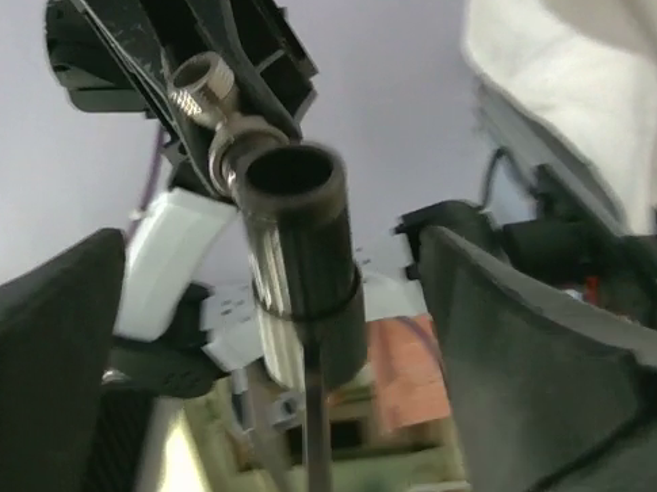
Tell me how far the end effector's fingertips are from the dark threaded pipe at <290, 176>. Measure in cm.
2.3 centimetres
